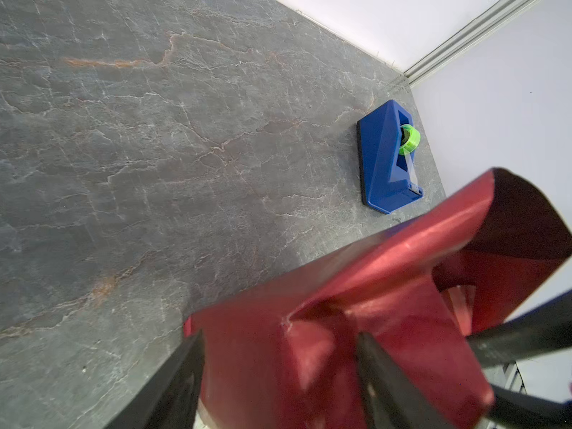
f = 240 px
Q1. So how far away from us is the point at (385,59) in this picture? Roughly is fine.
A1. 62 centimeters.

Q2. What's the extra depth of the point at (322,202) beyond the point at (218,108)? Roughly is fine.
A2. 7 centimeters.

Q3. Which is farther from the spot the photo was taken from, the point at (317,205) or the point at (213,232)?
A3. The point at (317,205).

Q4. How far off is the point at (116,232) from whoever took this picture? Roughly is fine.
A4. 17 centimeters.

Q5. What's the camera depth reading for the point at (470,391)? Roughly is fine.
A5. 9 centimeters.

